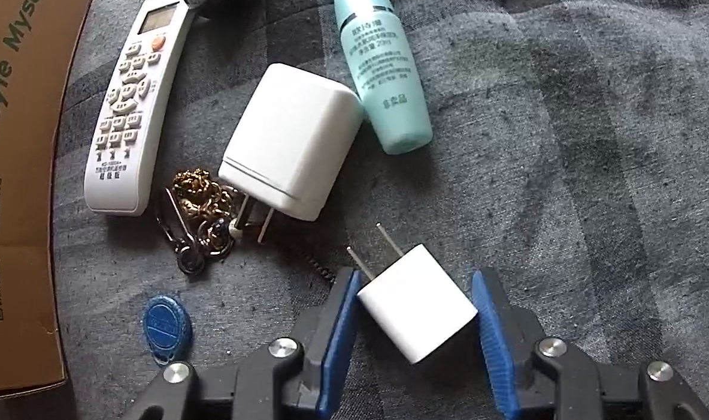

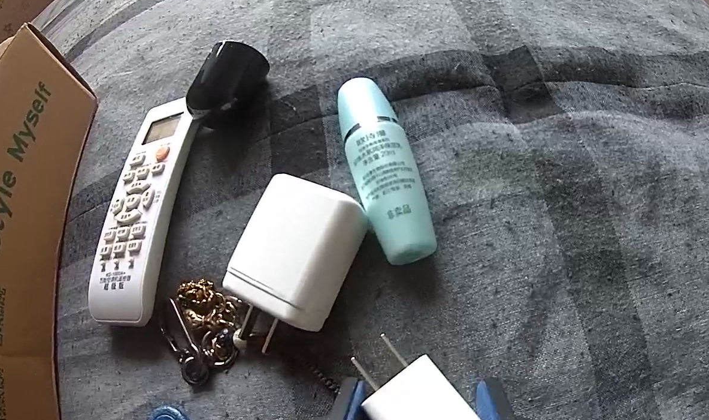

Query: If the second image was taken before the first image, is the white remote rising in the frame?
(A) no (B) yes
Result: B
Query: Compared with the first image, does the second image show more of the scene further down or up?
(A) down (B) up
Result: B
